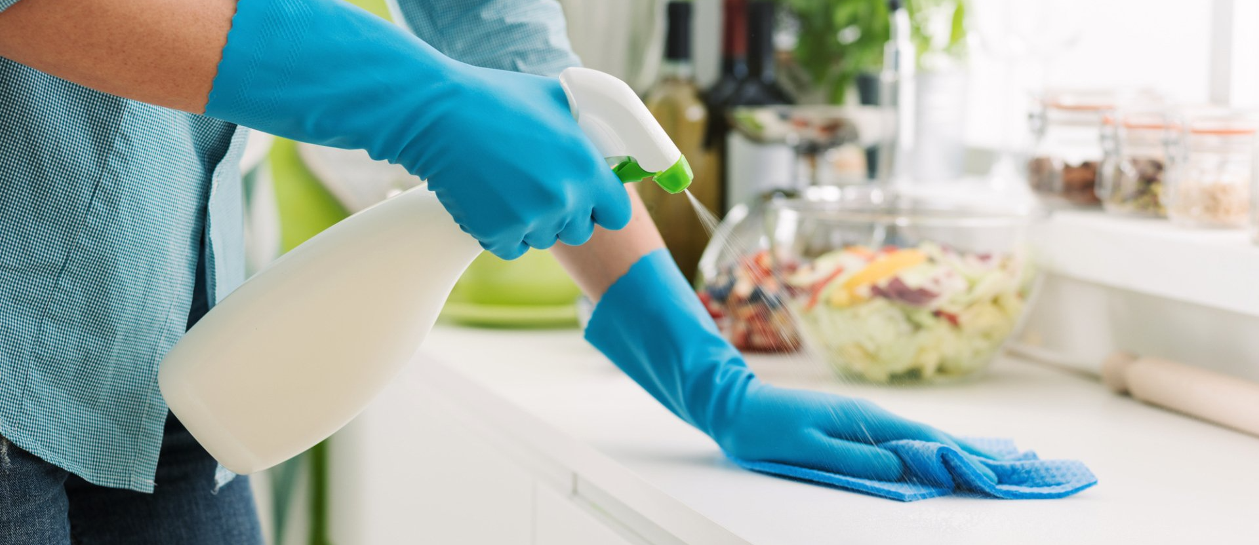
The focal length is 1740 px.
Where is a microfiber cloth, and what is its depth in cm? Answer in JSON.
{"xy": [955, 472], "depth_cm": 98.3}
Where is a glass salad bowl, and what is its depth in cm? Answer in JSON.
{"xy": [901, 280], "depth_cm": 119.6}
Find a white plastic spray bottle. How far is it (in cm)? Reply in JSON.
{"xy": [358, 302], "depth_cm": 93.3}
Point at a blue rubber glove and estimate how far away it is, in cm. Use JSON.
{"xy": [733, 393], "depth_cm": 104.3}
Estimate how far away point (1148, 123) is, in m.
1.243
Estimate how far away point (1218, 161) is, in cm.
119.2
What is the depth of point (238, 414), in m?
0.940
